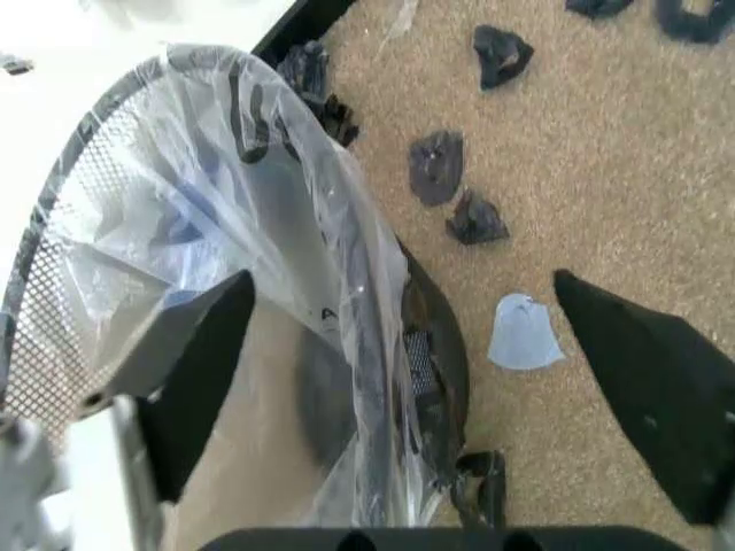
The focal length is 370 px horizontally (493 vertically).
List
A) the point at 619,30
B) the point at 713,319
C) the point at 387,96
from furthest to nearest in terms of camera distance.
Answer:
the point at 387,96, the point at 619,30, the point at 713,319

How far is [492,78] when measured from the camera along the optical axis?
0.37 metres

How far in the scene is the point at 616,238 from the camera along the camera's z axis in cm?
30.3

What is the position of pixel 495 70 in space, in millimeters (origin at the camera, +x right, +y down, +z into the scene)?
(130, -152, 366)

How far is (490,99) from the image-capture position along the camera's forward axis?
36.4cm

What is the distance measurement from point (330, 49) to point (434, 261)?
242mm

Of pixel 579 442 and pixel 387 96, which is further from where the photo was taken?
pixel 387 96

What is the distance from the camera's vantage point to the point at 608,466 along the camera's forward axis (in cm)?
28.4

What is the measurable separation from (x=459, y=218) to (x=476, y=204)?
0.02 metres

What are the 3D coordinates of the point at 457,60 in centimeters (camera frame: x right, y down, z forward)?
(9.8, -16.8, 38.5)

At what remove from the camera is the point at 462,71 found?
38.1 cm

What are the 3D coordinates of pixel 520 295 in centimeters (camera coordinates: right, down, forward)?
(13.8, 1.2, 32.7)

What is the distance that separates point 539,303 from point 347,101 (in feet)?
0.87

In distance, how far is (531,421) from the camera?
311 millimetres

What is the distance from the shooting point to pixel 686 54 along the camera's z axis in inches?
11.85

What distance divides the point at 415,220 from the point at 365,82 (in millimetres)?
142

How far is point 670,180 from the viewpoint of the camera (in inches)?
11.52

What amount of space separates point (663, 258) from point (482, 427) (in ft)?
0.57

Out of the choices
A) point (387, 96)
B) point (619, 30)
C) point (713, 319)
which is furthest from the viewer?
point (387, 96)

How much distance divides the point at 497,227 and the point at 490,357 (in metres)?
0.09

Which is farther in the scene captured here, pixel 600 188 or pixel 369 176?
pixel 369 176

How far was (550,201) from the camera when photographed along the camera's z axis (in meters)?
0.33

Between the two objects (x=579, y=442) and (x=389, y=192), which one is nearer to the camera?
(x=579, y=442)
